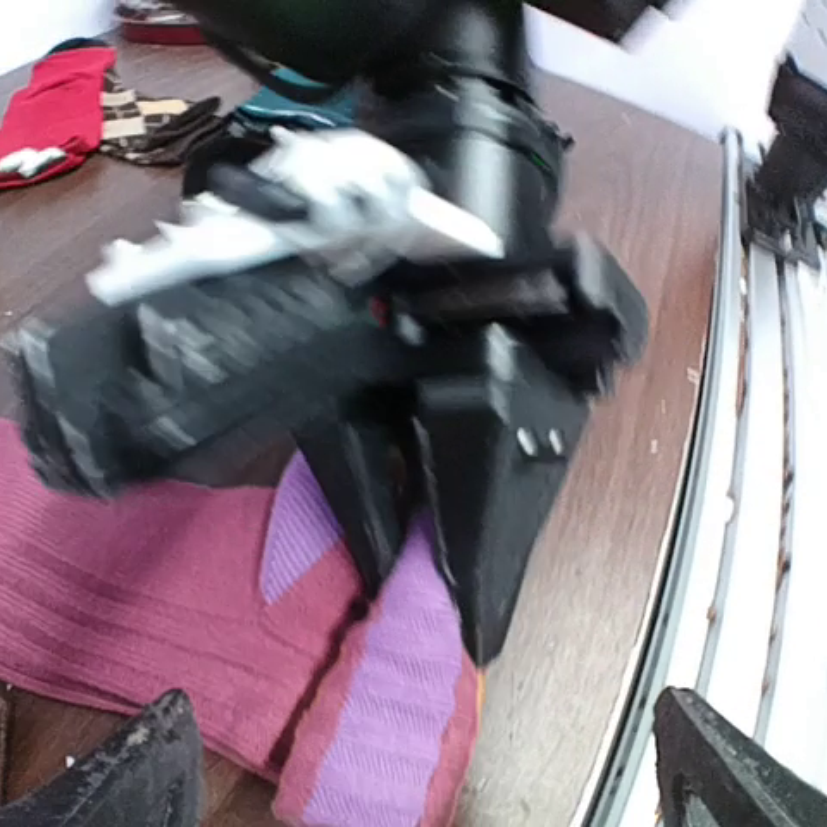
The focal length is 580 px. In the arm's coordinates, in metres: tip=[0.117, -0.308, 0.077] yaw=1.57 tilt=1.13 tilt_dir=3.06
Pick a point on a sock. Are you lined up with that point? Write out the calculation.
Sock: at (114, 569)
Going straight down, the gripper lands at: (409, 747)
Offset right in the picture ≈ -0.088 m
Offset up in the picture ≈ 0.047 m
Picture right, in the arm's axes = (cos(yaw), sin(yaw)) = (cos(1.57), sin(1.57)) = (0.001, 1.000)
Picture up, in the arm's axes = (-sin(yaw), cos(yaw)) = (-1.000, 0.001)
Move = offset right × picture right + offset up × picture up = -0.088 × (0.001, 1.000) + 0.047 × (-1.000, 0.001) = (-0.047, -0.088) m
Goal = tip + move = (0.117, -0.308) + (-0.047, -0.088) = (0.070, -0.396) m
Distance to move = √((-0.047)² + (-0.088)²) = 0.100 m
Lined up (within 0.02 m)? 0.100 ≥ 0.02, so no
